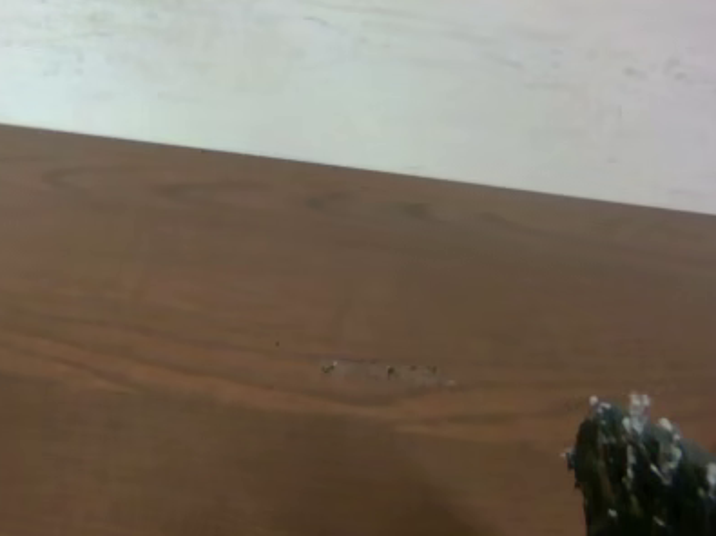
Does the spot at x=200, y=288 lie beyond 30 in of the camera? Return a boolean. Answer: False
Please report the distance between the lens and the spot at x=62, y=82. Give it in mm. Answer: About 551 mm
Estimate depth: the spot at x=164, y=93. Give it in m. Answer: About 0.565 m
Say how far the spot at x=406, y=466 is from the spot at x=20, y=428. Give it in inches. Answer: About 7.8 in
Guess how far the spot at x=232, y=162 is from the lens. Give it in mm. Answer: About 585 mm
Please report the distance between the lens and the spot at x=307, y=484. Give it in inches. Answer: About 11.3 in
